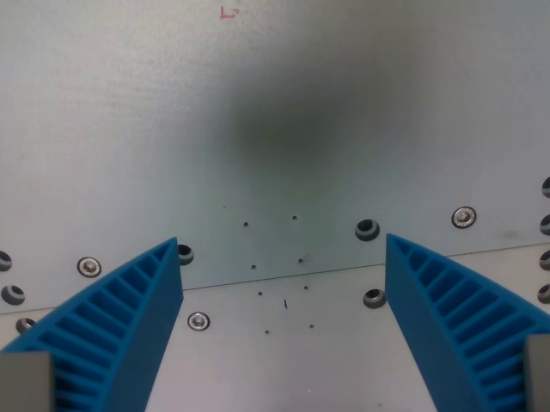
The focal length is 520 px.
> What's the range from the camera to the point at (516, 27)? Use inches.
13.1 in
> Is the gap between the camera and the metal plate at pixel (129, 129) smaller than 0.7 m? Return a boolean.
true
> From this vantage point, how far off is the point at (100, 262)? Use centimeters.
39.8 cm
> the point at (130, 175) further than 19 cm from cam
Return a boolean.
true
